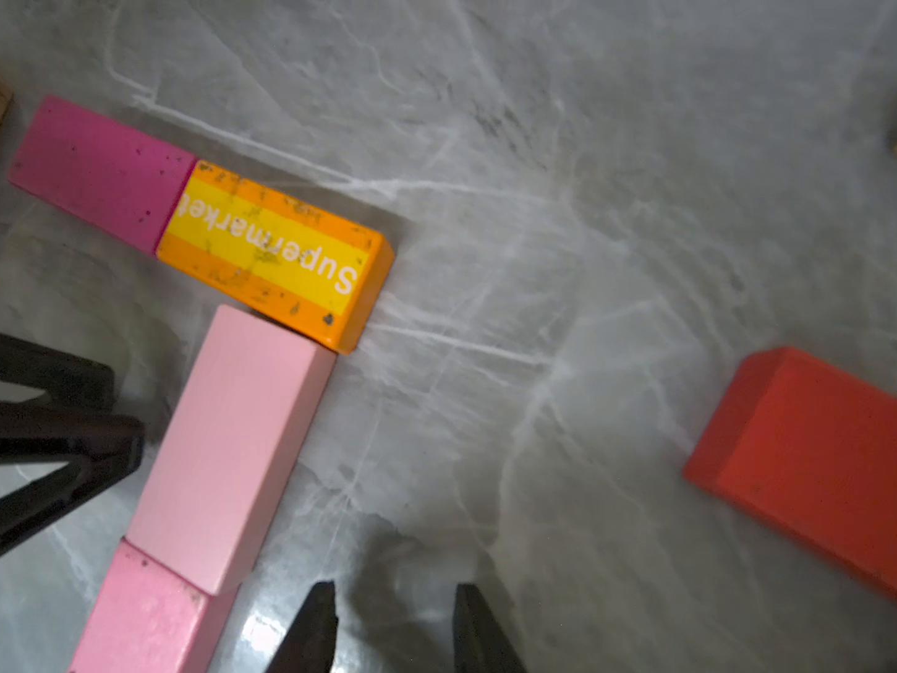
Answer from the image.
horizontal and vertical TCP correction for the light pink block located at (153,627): Left 0.058 m, down 0.008 m.
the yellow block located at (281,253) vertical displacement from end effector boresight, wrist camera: Up 0.065 m.
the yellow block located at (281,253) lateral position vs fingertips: Left 0.029 m.
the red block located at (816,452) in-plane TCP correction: Right 0.078 m, up 0.041 m.
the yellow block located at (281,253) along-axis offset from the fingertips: 0.042 m.
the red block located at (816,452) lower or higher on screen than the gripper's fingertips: Higher.
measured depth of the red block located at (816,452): 0.077 m.
